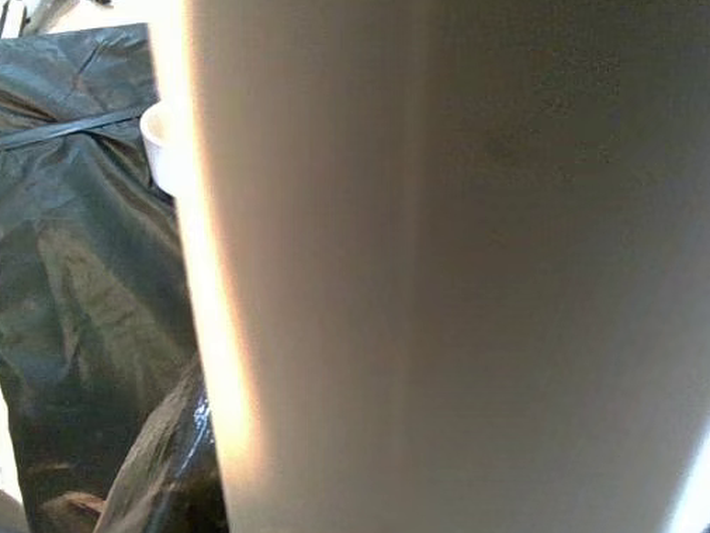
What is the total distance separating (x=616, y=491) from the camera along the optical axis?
59 mm

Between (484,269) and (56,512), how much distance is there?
0.253m

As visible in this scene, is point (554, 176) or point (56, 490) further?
point (56, 490)

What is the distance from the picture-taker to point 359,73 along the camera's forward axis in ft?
0.139

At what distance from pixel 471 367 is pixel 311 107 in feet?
0.088

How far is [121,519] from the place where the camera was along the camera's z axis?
6.1cm

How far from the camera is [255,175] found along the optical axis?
0.049m

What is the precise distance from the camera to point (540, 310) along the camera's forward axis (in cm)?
4.9

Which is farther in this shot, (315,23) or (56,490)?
(56,490)

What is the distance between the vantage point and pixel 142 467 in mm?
65

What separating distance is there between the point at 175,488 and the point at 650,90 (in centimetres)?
5.9

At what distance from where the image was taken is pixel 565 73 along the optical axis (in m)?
0.041

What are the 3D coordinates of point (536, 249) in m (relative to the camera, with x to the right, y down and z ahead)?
(0.015, -0.001, 0.047)

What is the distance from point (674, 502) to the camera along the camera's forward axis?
0.060 meters

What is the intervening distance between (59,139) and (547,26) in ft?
1.350

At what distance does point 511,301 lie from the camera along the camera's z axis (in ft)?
0.160

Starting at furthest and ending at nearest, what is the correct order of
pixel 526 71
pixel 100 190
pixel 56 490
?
pixel 100 190, pixel 56 490, pixel 526 71

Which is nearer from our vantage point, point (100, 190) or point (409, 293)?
point (409, 293)

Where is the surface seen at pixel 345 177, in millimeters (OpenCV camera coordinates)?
(-1, -7, 46)

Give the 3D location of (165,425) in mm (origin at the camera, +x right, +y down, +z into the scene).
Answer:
(-23, 19, 69)

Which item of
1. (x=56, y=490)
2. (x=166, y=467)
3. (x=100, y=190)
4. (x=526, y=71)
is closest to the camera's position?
(x=526, y=71)

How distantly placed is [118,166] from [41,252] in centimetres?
8.4
